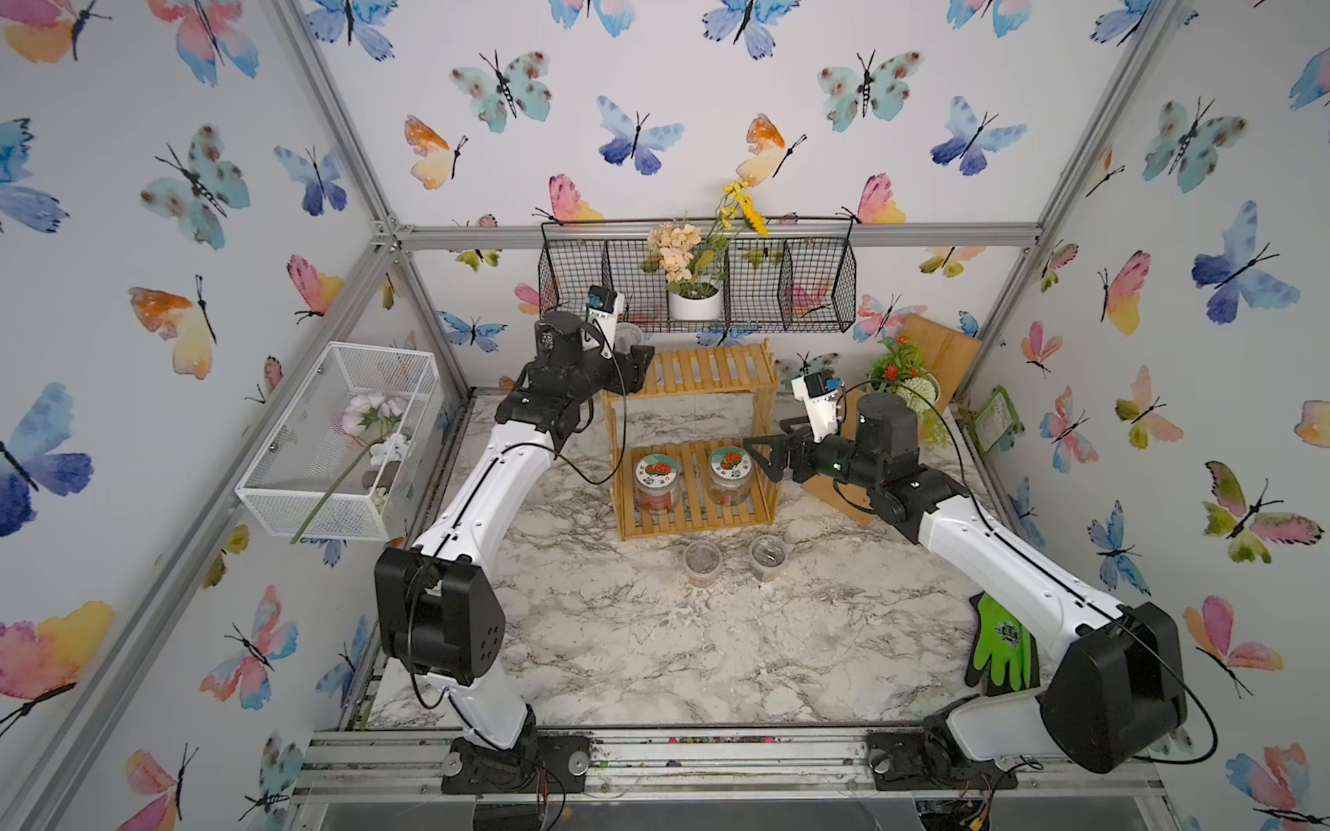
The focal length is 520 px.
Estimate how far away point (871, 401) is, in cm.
63.7
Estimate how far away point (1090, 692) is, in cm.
41.6
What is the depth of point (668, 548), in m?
0.975
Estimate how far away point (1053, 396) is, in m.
0.953
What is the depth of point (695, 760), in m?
0.765
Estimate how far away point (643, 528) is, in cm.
98.1
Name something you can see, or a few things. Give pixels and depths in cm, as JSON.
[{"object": "white pot with flowers", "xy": [689, 261], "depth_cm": 84.4}, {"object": "pink artificial flower stem", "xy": [370, 417], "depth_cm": 75.9}, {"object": "small green framed sign", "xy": [991, 425], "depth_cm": 115.1}, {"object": "aluminium base rail", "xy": [797, 764], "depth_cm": 76.2}]
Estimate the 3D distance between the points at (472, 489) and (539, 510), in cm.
52.3
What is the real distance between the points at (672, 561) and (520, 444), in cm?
47.9
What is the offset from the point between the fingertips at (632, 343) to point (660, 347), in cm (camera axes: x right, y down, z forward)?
4.4, 0.7, 0.0
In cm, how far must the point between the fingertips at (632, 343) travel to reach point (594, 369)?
13.8
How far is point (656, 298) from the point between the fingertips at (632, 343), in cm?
15.0
